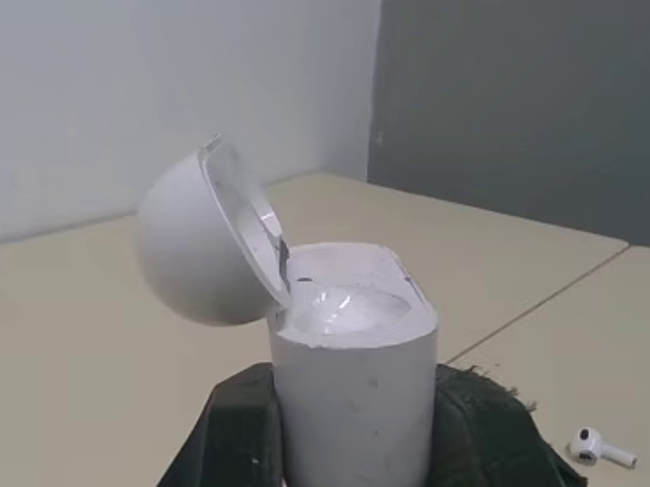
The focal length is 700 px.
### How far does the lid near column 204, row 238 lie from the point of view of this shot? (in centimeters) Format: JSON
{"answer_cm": 7.5}

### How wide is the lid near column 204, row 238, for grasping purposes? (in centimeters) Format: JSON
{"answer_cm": 1.8}

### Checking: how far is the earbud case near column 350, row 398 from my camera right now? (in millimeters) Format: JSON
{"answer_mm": 77}

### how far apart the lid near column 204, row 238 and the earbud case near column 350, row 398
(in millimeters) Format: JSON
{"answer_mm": 24}

